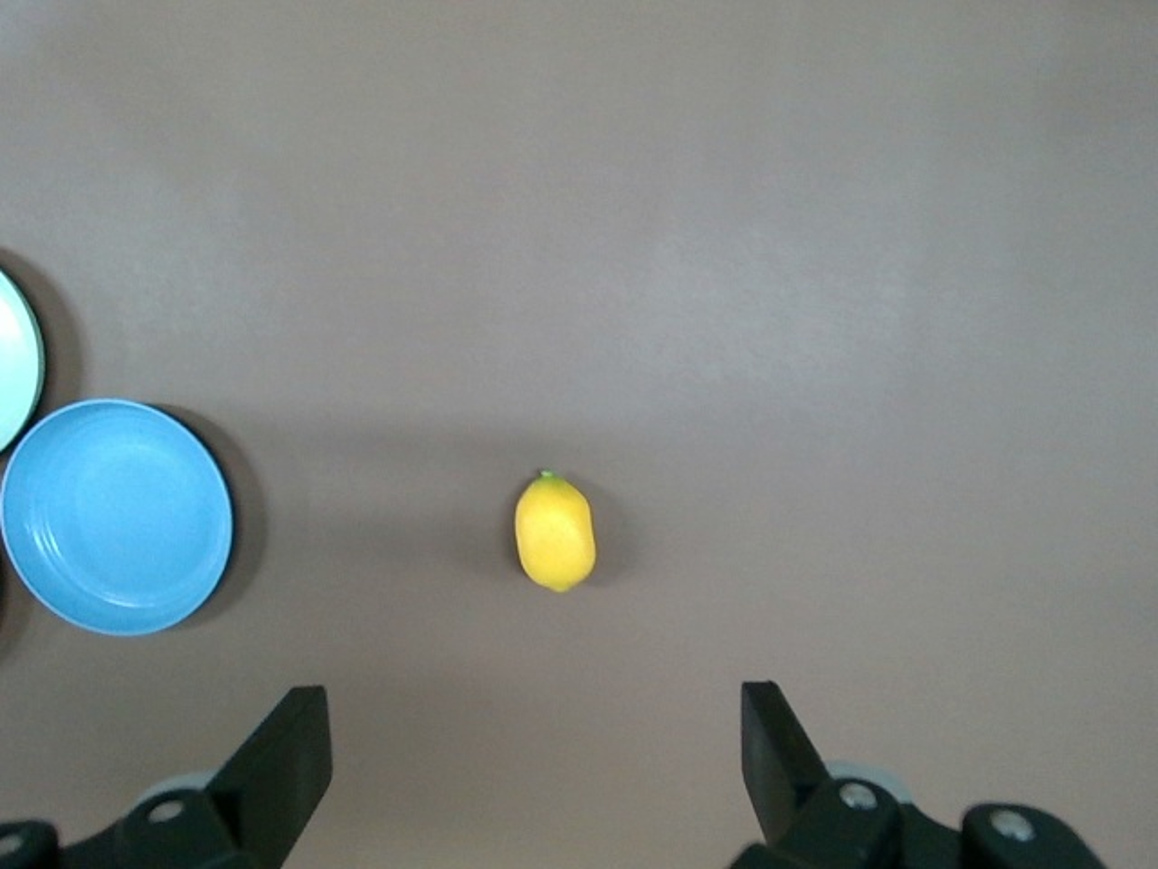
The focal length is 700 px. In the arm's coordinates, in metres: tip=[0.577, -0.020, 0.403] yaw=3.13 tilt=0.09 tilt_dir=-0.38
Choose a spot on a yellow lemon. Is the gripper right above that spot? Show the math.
Yellow lemon: pixel (552, 511)
Where the gripper would land: (605, 469)
Gap right in the picture ≈ -0.037 m
Gap up in the picture ≈ -0.023 m
Picture right, in the arm's axes = (cos(yaw), sin(yaw)) = (cos(3.13), sin(3.13)) = (-1.000, 0.012)
Picture up, in the arm's axes = (-sin(yaw), cos(yaw)) = (-0.012, -1.000)
Move = gap right × picture right + gap up × picture up = -0.037 × (-1.000, 0.012) + (-0.023) × (-0.012, -1.000) = (0.037, 0.023) m
Goal = tip + move = (0.577, -0.020) + (0.037, 0.023) = (0.614, 0.003) m
Length of the move = √(0.037² + 0.023²) = 0.044 m
Lined up (within 0.02 m)? 0.044 ≥ 0.02, so no
